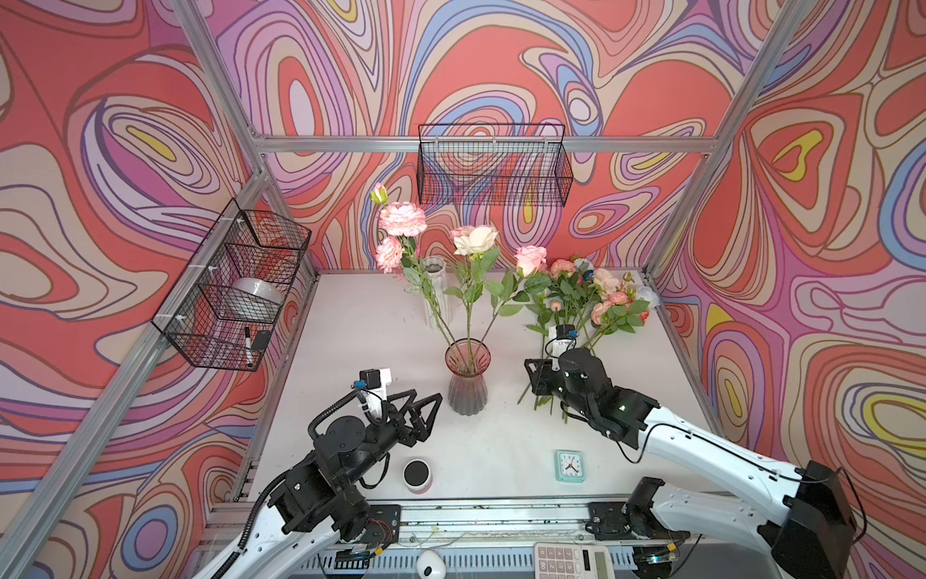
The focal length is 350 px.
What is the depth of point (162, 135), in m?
0.657
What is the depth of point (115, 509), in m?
0.560
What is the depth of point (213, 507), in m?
0.764
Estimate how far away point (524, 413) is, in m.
0.914
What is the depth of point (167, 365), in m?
0.663
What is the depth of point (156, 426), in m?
0.634
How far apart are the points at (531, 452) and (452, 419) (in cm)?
20.9
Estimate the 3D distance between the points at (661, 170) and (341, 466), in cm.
109.2
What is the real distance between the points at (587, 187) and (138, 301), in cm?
108.8
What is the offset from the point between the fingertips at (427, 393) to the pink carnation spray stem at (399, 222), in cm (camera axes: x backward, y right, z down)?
11.6, -3.4, -31.0
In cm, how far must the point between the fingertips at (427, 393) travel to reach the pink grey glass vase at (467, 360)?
14.6
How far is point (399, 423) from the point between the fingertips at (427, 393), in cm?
11.2
